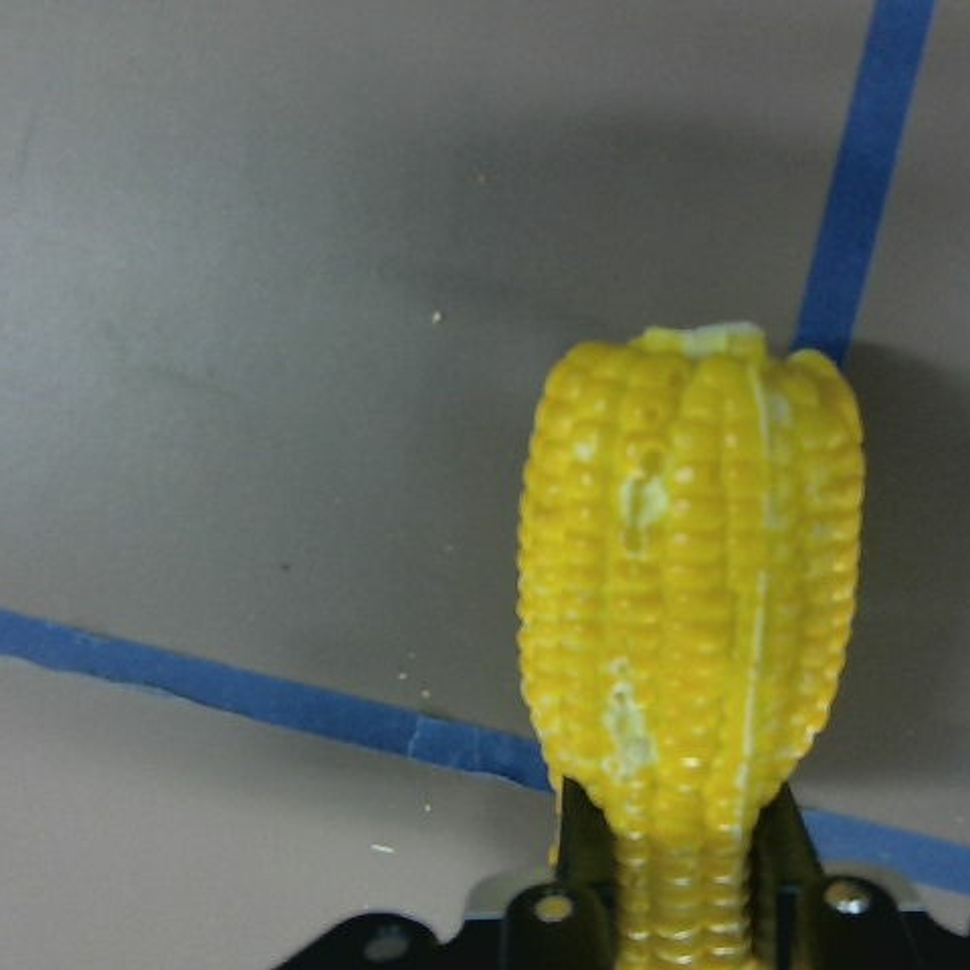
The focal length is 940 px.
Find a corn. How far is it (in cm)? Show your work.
Pixel: (696, 475)
Edges: (520, 647), (843, 647)
Apparent size = 843 - 520 = 323 px
Real size ≈ 4.5 cm
Distance from the camera = focal length * real size / apparent size = 940 * 4.5 / 323 = 13.1 cm
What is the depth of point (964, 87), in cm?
15.9
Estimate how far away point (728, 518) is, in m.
0.120
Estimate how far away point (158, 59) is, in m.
0.171
